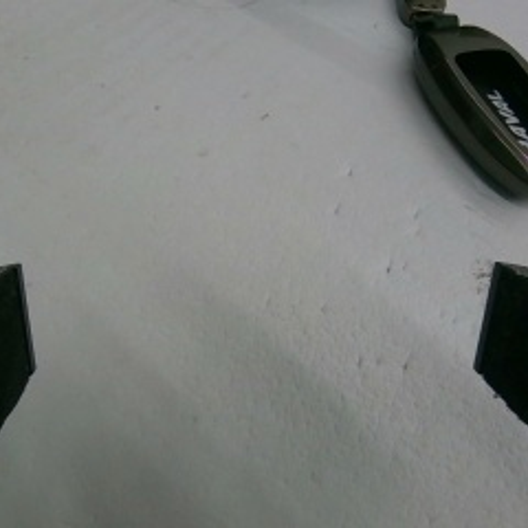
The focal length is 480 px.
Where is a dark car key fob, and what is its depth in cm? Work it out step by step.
Location: (498, 108)
Edges: (444, 125), (527, 62)
Size in the image = √((527 - 444)² + (125 - 62)²) = 104 px
Actual size ≈ 4.2 cm
Distance = focal length × actual size / size in the image = 480 × 4.2 / 104 = 19.4 cm
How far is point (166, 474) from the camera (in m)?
0.124
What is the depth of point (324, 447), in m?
0.128
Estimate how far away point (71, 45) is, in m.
0.217
